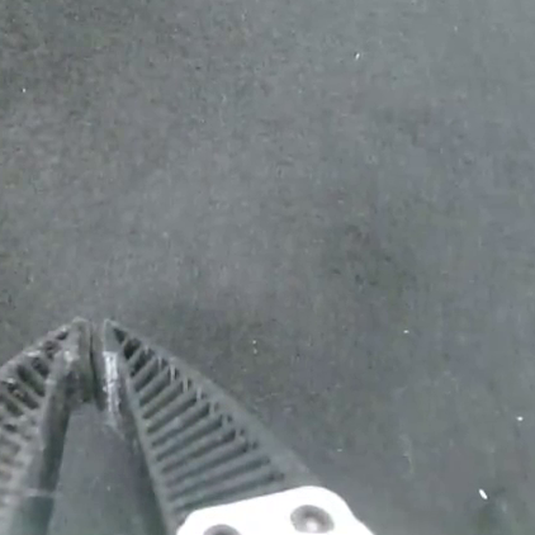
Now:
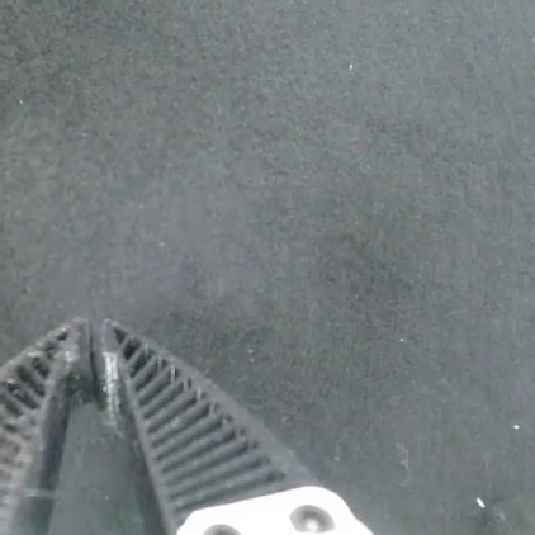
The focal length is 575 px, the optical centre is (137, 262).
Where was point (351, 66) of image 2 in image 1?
[358, 55]
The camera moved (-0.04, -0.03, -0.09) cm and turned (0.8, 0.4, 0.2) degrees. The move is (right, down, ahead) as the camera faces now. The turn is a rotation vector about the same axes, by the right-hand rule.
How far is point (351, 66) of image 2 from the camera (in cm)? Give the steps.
Same point in image 1: (358, 55)
Lens distortion: small
Corrected for the turn = (358, 55) rotated by (-0.8, -0.4, -0.2) degrees = (352, 64)
Parallax in y = 64 − 66 = -2 px, too small to triangulate
Estimated depth ≈ 20.0 cm
